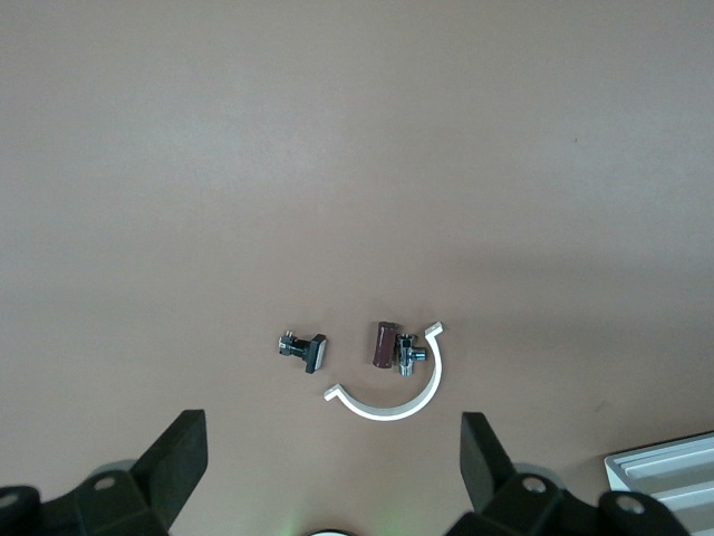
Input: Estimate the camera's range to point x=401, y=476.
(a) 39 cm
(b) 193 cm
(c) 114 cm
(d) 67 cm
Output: (d)
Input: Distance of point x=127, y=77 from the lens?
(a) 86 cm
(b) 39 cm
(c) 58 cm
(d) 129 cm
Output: (c)
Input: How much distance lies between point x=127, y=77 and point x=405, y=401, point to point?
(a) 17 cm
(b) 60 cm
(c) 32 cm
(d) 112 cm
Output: (b)
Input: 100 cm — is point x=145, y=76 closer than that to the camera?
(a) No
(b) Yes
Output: (b)
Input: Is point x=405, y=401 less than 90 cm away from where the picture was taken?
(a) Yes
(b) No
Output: (a)
